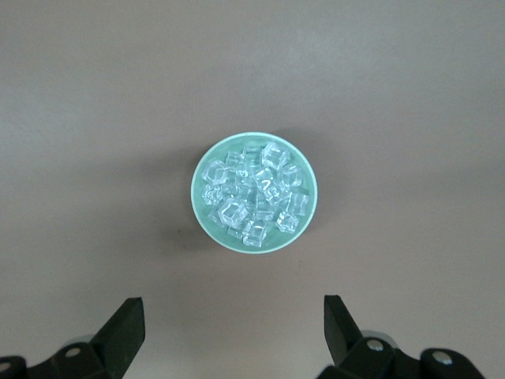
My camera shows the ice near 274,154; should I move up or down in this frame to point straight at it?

up

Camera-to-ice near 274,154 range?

320 mm

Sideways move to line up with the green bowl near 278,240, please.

right by 39 mm

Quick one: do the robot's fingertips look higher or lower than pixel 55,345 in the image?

higher

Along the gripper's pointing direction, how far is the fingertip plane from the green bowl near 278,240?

179 mm

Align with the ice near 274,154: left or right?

right

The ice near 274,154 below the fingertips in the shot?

no

